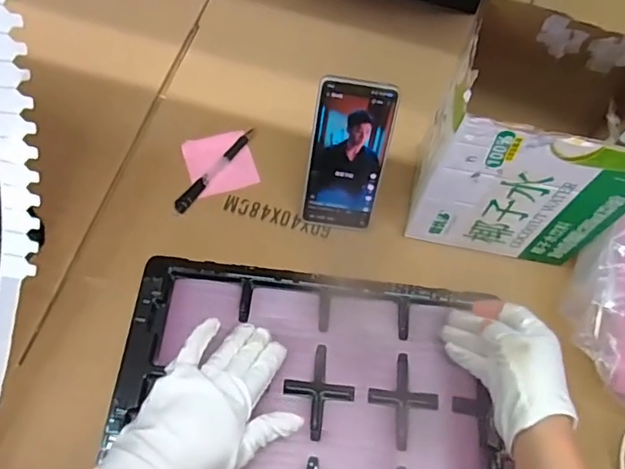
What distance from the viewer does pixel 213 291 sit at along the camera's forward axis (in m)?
0.559

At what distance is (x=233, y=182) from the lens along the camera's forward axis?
62.3 cm

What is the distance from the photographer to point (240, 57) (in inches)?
28.80

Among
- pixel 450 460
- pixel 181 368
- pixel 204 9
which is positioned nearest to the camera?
pixel 181 368

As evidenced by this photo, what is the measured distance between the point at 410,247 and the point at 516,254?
0.117 metres

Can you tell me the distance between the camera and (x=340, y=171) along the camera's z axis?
566mm

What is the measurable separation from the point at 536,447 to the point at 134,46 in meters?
0.622

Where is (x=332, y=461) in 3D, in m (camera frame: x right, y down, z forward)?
(0.018, 0.208, 0.499)

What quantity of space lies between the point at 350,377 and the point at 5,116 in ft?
1.228

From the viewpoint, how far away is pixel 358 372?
21.20 inches

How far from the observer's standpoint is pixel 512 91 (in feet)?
2.104

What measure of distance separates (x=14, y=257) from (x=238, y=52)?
0.416 metres

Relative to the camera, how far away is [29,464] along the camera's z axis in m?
0.478

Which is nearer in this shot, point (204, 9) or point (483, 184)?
point (483, 184)

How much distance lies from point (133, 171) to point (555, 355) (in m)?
0.462

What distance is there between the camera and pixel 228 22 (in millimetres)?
742

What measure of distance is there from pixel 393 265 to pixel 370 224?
5.9cm

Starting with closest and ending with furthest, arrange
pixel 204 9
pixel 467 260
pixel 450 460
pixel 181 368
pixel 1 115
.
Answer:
1. pixel 1 115
2. pixel 181 368
3. pixel 450 460
4. pixel 467 260
5. pixel 204 9

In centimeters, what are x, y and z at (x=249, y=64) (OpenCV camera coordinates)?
(-8.5, -23.0, 73.2)

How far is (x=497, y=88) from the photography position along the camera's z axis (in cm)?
65.0

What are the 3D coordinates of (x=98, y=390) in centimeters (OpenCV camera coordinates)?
(-20.2, 14.7, 51.1)

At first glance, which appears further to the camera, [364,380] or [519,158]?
[364,380]
